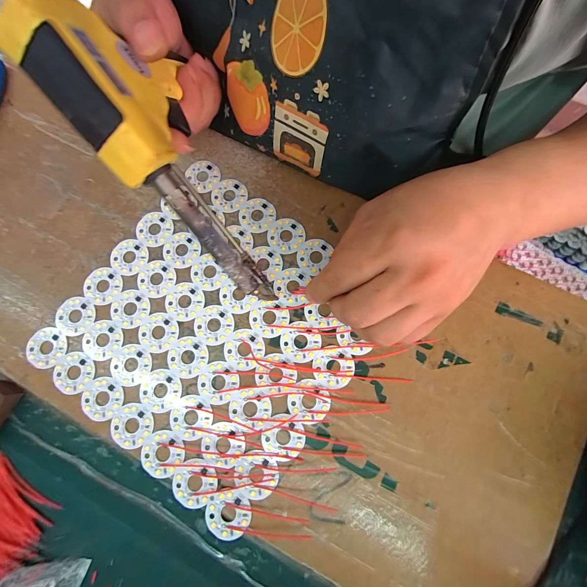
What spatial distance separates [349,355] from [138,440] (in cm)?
16.5

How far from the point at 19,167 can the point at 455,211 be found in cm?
35.5

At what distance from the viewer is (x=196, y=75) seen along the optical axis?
20.1 cm

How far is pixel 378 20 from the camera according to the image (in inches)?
5.34

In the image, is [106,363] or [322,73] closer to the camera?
[322,73]

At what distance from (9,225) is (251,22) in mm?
254

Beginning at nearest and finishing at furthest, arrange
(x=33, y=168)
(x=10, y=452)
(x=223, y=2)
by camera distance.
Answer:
(x=223, y=2)
(x=10, y=452)
(x=33, y=168)

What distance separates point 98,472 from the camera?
0.203 meters

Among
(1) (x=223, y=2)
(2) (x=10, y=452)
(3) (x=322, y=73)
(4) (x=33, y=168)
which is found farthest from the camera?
(4) (x=33, y=168)

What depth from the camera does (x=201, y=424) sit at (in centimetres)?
20.5

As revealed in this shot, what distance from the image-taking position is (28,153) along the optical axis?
0.829ft

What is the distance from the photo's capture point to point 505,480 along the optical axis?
19.4 cm

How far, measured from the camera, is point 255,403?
0.207 meters

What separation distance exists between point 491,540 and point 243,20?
1.261 feet

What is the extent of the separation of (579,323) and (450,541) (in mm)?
183

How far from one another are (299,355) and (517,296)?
0.176 meters

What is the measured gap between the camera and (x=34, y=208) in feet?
0.799

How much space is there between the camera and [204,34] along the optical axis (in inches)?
8.03

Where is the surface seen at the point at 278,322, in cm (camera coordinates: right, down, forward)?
(-1.2, 2.2, 21.8)

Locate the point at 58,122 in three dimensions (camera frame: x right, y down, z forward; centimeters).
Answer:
(-22.1, -16.2, 26.5)

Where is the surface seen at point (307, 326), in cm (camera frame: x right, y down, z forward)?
(1.0, 2.5, 21.7)

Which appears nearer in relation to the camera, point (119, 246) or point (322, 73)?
point (322, 73)

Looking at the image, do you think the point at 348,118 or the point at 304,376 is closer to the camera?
the point at 348,118
